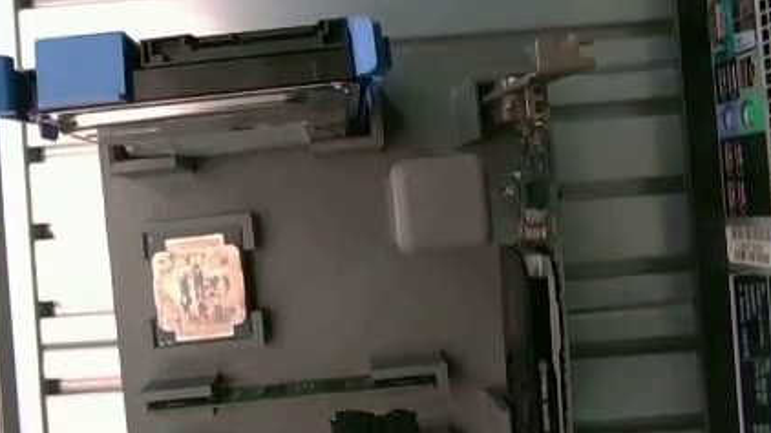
Could you tell me the width of the processor chip?
1. 0.04 m 2. 0.02 m
1
Depth reading at the processor chip?
1. 0.20 m 2. 0.58 m 3. 0.34 m
3
